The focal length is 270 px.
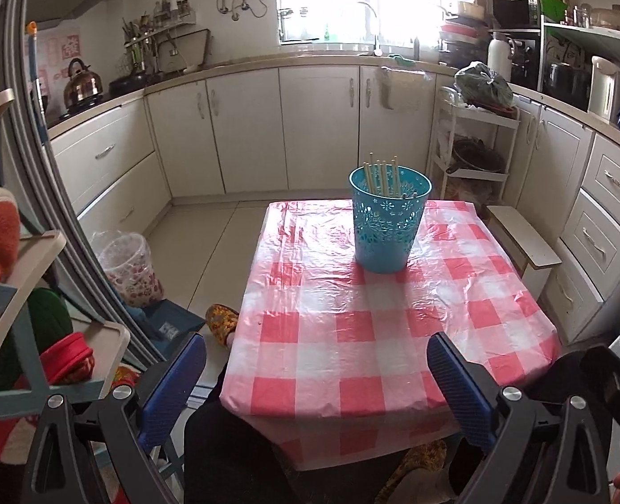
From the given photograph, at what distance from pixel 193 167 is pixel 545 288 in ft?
5.941

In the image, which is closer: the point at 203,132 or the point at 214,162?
the point at 203,132

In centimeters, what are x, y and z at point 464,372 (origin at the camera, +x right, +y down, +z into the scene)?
(5.4, 4.2, 7.9)

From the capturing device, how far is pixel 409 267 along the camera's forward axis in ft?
1.581

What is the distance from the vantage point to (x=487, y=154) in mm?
1076

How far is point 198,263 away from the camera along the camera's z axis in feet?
3.839

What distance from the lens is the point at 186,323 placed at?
2.938 feet

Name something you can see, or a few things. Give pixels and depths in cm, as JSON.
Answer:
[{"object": "tabletop", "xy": [361, 324], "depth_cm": 39.3}]

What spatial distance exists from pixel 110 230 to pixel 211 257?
50.6cm

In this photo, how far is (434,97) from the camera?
41.85 inches

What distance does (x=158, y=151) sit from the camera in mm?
1316

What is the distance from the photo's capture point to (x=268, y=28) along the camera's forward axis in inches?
50.80

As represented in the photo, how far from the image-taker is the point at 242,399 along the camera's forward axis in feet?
0.986

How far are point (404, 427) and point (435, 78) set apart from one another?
1.348 m

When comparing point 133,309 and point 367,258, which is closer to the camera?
point 367,258

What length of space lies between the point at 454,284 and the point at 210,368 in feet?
2.445

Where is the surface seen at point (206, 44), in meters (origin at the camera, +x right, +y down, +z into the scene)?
(-0.669, -1.325, 1.290)

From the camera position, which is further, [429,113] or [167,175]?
[167,175]
